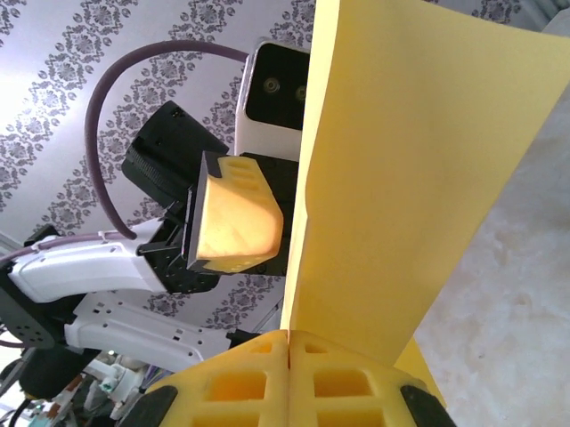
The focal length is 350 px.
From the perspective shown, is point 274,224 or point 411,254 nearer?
point 411,254

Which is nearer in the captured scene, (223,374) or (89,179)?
(223,374)

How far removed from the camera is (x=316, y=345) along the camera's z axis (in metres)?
0.081

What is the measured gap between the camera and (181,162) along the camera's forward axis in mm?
252

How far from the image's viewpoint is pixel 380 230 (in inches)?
3.45

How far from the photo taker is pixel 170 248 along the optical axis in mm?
301

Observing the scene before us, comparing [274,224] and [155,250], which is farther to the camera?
[155,250]

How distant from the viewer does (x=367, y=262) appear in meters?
0.092

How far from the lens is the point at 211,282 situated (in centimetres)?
31.5

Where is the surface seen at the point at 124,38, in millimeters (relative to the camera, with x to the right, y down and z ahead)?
(-282, -313, 607)

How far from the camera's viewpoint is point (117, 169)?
67.6cm

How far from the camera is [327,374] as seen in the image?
0.071m

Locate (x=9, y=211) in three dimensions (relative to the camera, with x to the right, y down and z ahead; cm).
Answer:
(-54.4, -1.2, 68.4)

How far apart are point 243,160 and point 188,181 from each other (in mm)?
97

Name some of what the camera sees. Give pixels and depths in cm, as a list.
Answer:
- paper [401, 178]: 8.2 cm

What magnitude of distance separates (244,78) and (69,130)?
1.947ft

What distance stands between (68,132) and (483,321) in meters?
0.724

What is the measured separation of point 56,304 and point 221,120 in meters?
0.413
